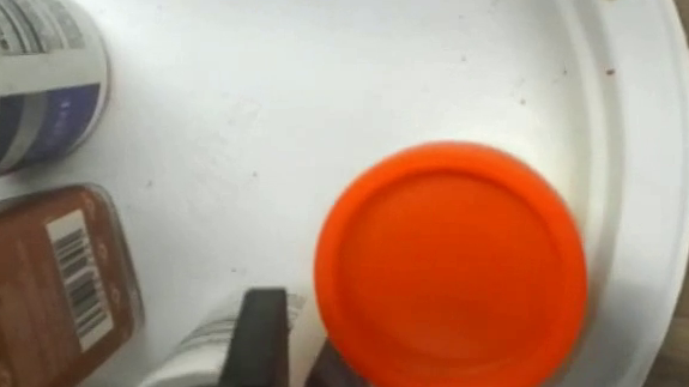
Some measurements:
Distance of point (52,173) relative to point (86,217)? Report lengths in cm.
2.3 centimetres

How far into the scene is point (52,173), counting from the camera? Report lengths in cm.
22.9 centimetres

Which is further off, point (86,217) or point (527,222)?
Point (86,217)

